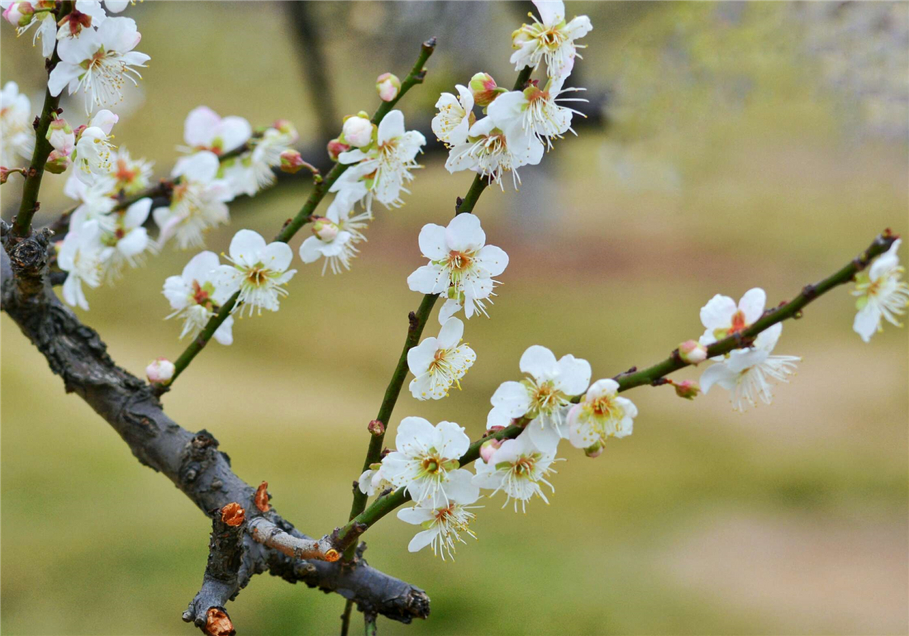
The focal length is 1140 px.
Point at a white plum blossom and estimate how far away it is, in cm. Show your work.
Pixel: (458, 265)
Opposite edges: (455, 216), (467, 317)
Apparent size = √((467 - 455)² + (317 - 216)²) = 102 px
Actual size ≈ 2.4 cm
Distance = focal length × actual size / apparent size = 1140 × 2.4 / 102 = 26.8 cm
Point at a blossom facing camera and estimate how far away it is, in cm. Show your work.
Pixel: (439, 362)
Opposite edges: (417, 399), (462, 323)
Apparent size = √((462 - 417)² + (399 - 323)²) = 88 px
Actual size ≈ 2.2 cm
Distance = focal length × actual size / apparent size = 1140 × 2.2 / 88 = 28.5 cm
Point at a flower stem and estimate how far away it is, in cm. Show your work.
Pixel: (652, 370)
Opposite edges: (338, 534), (892, 239)
Apparent size = √((892 - 338)² + (534 - 239)²) = 628 px
Actual size ≈ 14.0 cm
Distance = focal length × actual size / apparent size = 1140 × 14.0 / 628 = 25.4 cm
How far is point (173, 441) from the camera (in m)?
0.343
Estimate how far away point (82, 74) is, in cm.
28.8
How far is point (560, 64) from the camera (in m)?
0.263
